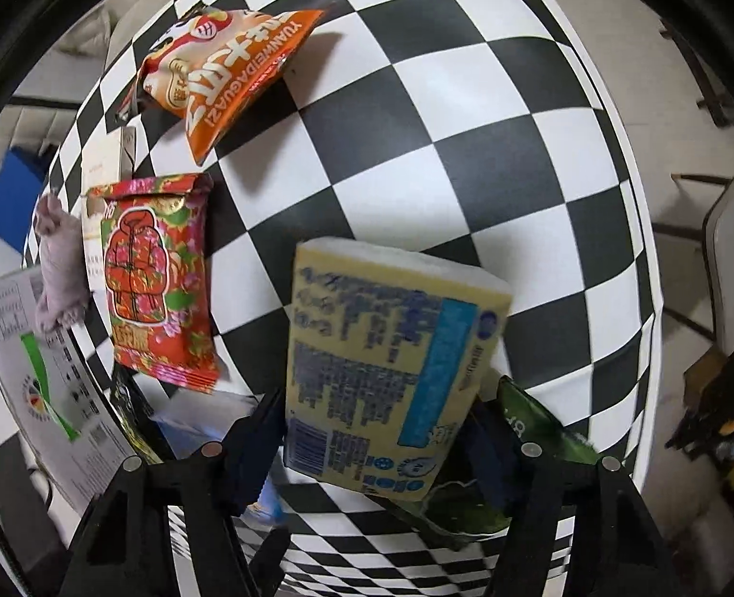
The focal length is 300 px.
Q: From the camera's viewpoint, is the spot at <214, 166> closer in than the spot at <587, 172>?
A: nope
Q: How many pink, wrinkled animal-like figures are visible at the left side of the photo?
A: One
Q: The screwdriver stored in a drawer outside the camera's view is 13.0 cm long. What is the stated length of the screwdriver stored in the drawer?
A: 13.0 cm
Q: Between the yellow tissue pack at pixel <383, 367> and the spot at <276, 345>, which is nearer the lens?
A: yellow tissue pack at pixel <383, 367>
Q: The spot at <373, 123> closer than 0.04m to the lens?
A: nope
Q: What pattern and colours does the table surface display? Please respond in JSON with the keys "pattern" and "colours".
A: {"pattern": "checkered", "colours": ["black", "white"]}
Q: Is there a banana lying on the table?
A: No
